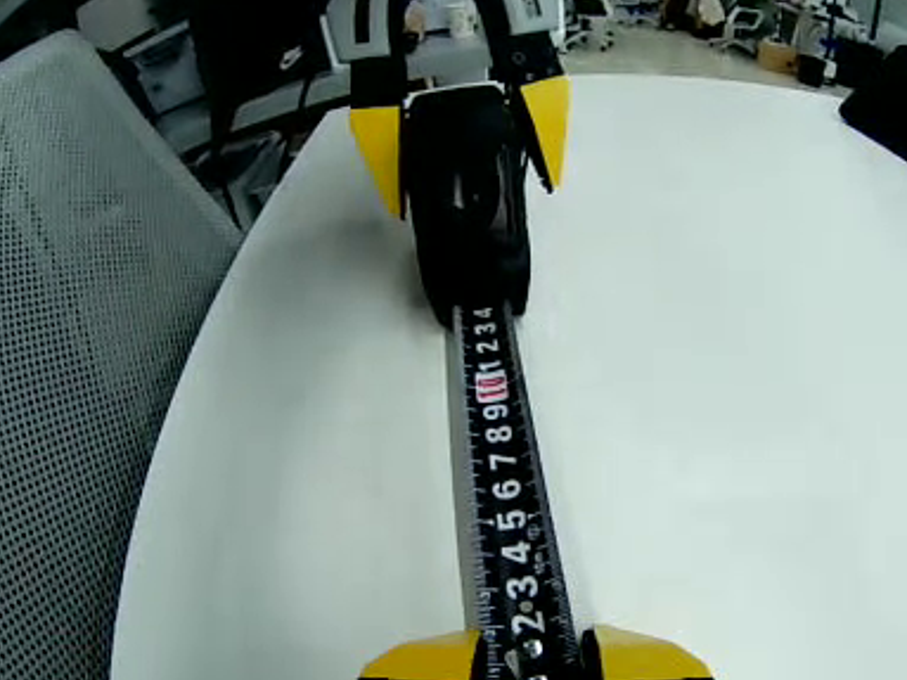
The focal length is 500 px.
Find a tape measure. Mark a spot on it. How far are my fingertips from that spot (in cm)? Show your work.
Where the fingertips would meet: pixel (536, 626), depth ~ 12.5 cm
Tape measure: pixel (526, 621), depth ~ 12.0 cm
Forward = object depth - fingertip depth = 12.0 - 12.5 = -0.5 cm
Right of the fingertips ~ -0.3 cm
Down from the fingertips ~ -0.4 cm
Straight-line distance = sqrt(forward**2 + right**2 + down**2) = sqrt((-0.5)**2 + (-0.3)**2 + (-0.4)**2) = 0.7 cm
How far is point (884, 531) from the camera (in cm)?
13.5
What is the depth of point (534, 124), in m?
0.181
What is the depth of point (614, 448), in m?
0.165
